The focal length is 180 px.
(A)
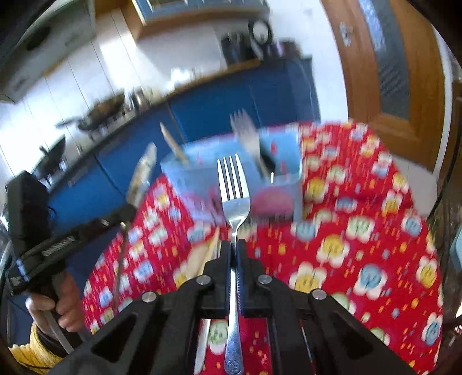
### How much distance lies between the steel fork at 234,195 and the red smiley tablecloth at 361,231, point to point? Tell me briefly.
Around 0.169 meters.

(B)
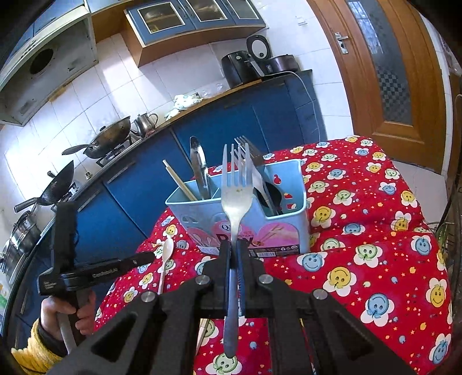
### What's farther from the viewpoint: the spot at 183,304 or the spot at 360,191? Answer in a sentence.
The spot at 360,191 is farther.

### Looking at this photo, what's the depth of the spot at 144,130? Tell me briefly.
Somewhere near 0.975 meters.

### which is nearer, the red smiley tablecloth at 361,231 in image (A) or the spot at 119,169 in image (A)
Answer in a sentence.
The nearer one is the red smiley tablecloth at 361,231 in image (A).

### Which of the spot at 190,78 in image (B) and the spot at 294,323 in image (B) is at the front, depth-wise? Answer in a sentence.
It's the spot at 294,323 in image (B).

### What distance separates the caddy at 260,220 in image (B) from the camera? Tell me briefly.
About 0.200 meters from the camera.

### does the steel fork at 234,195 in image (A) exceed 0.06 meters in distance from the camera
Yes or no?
yes

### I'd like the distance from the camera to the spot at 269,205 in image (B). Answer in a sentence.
The depth is 0.237 meters.

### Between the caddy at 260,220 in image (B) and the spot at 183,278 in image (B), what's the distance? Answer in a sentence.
The distance is about 0.164 meters.

